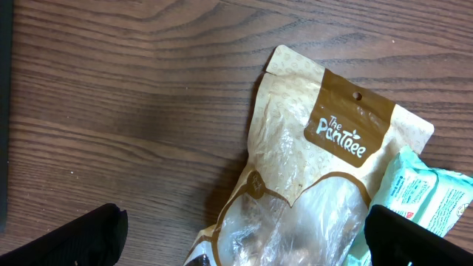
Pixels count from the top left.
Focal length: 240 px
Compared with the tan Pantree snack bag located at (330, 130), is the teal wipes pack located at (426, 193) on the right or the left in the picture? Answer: Right
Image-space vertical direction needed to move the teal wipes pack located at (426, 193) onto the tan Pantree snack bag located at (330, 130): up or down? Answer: Up
